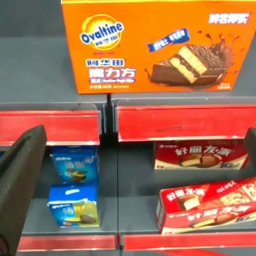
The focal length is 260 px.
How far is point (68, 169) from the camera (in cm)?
62.0
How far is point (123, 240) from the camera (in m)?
0.630
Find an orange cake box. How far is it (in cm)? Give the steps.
Position in the image: (166, 43)
Opposite edges: (69, 46), (249, 46)
Size in pixels = 249 - 69 = 180 px
Real size ≈ 17.9 cm
Distance = focal length * real size / size in pixels = 260 * 17.9 / 180 = 25.9 cm
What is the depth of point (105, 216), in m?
0.646
